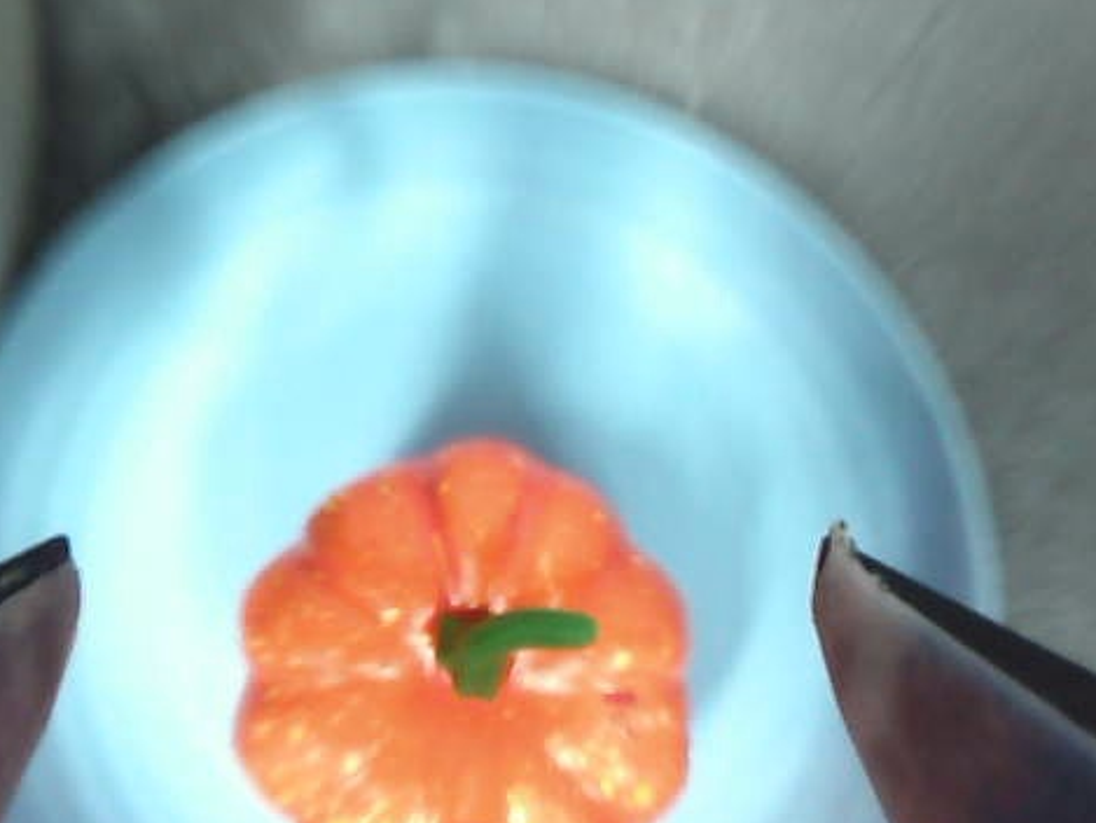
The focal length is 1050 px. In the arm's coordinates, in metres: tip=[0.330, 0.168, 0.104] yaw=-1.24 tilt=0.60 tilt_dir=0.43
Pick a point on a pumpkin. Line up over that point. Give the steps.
Pumpkin: at (466, 644)
Where the gripper would land: (461, 572)
Offset right in the image ≈ 0.002 m
Offset up in the image ≈ -0.010 m
Image right, in the arm's axes = (cos(yaw), sin(yaw)) = (cos(-1.24), sin(-1.24)) = (0.325, -0.946)
Image up, in the arm's axes = (-sin(yaw), cos(yaw)) = (0.946, 0.325)
Move = offset right × image right + offset up × image up = 0.002 × (0.325, -0.946) + (-0.010) × (0.946, 0.325) = (-0.009, -0.005) m
Goal = tip + move = (0.330, 0.168) + (-0.009, -0.005) = (0.321, 0.163) m
Distance to move = √((-0.009)² + (-0.005)²) = 0.010 m
Already lined up (within 0.02 m)? 0.010 < 0.02, so yes
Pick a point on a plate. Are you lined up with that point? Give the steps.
Plate: at (377, 265)
Where the gripper would land: (461, 572)
Offset right in the image ≈ -0.021 m
Offset up in the image ≈ 0.068 m
Image right, in the arm's axes = (cos(yaw), sin(yaw)) = (cos(-1.24), sin(-1.24)) = (0.325, -0.946)
Image up, in the arm's axes = (-sin(yaw), cos(yaw)) = (0.946, 0.325)
Move = offset right × image right + offset up × image up = -0.021 × (0.325, -0.946) + 0.068 × (0.946, 0.325) = (0.058, 0.042) m
Goal = tip + move = (0.330, 0.168) + (0.058, 0.042) = (0.388, 0.210) m
Distance to move = √(0.058² + 0.042²) = 0.072 m
Lined up (within 0.02 m)? 0.072 ≥ 0.02, so no
